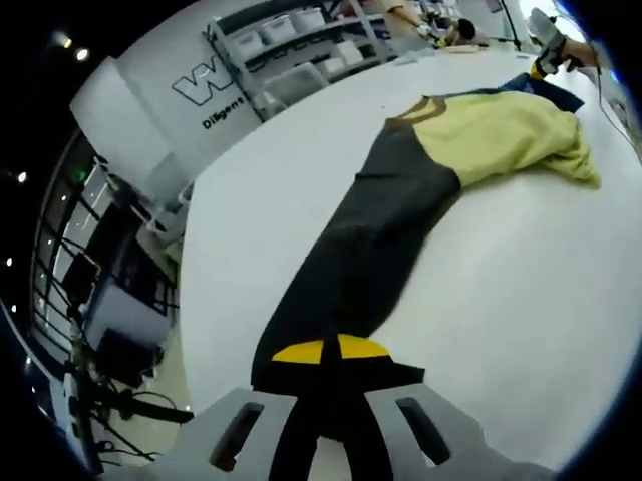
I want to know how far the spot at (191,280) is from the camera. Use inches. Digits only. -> 10.7
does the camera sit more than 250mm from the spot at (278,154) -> yes
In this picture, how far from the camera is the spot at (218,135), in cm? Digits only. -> 196.0
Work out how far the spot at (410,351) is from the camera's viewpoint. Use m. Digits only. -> 0.112
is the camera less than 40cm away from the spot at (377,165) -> yes
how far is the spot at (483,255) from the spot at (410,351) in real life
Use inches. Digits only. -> 3.4
